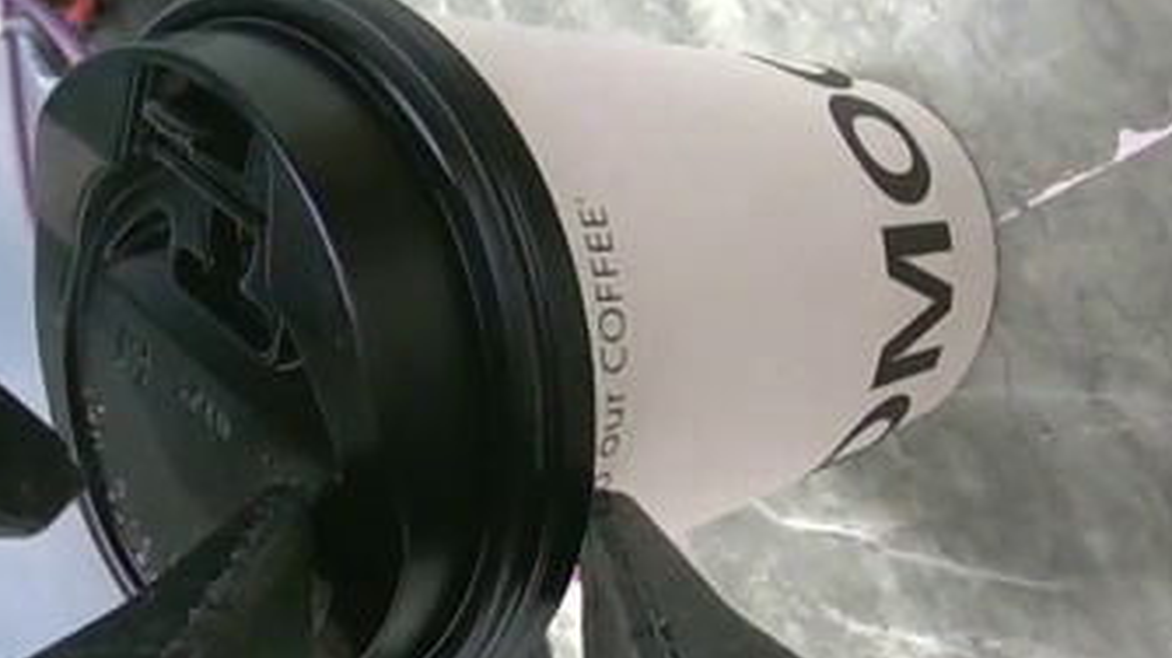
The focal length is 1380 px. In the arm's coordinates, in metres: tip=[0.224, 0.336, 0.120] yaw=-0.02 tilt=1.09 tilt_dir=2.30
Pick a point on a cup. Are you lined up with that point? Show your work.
Cup: at (750, 309)
Where the gripper would land, going straight down: (736, 458)
Error right in the image ≈ 0.009 m
Error up in the image ≈ 0.020 m
Image right, in the arm's axes = (cos(yaw), sin(yaw)) = (cos(-0.02), sin(-0.02)) = (1.000, -0.020)
Image up, in the arm's axes = (-sin(yaw), cos(yaw)) = (0.020, 1.000)
Move = error right · image right + error up · image up = 0.009 · (1.000, -0.020) + 0.020 · (0.020, 1.000) = (0.009, 0.020) m
Goal = tip + move = (0.224, 0.336) + (0.009, 0.020) = (0.233, 0.356) m
Length of the move = √(0.009² + 0.020²) = 0.022 m
Lined up (within 0.02 m)? 0.022 ≥ 0.02, so no
